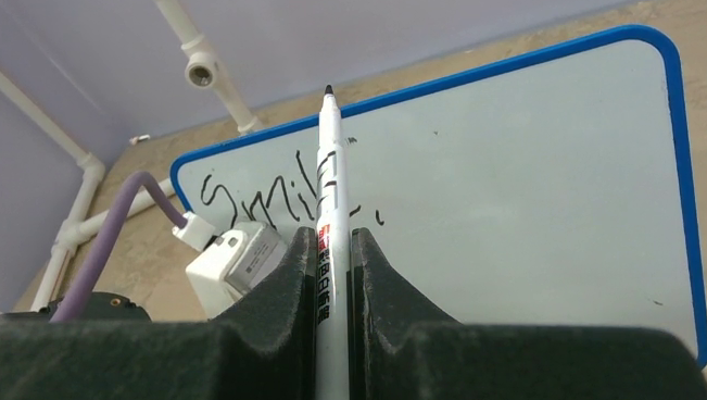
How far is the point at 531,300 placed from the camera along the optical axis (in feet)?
0.892

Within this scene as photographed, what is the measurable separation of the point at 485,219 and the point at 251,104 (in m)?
0.669

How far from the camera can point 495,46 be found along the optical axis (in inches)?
24.18

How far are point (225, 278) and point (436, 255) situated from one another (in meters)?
0.119

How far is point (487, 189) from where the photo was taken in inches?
9.62

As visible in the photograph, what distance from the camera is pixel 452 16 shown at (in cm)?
64.9

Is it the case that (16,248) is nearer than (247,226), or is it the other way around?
(247,226)

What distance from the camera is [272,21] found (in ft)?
2.328

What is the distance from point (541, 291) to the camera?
0.268m

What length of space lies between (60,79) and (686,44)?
973mm

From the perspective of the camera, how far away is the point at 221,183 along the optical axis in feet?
0.969

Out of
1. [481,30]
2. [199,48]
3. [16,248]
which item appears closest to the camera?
[199,48]

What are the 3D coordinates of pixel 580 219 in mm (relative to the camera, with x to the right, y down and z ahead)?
(116, 10, 244)

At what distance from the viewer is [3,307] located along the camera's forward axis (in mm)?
722

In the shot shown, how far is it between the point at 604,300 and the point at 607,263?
0.025 metres

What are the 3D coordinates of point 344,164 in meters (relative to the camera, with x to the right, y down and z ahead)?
(-0.003, -0.012, 0.160)

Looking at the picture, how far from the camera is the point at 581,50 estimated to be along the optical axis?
0.689 feet

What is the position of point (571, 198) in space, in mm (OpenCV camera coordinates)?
(110, -1, 240)

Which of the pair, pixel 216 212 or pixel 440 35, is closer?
pixel 216 212

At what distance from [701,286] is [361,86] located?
527 millimetres

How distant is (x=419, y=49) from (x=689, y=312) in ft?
1.729

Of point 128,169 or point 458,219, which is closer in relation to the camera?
point 458,219

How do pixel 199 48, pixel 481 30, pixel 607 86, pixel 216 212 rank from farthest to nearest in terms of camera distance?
pixel 481 30 → pixel 199 48 → pixel 216 212 → pixel 607 86
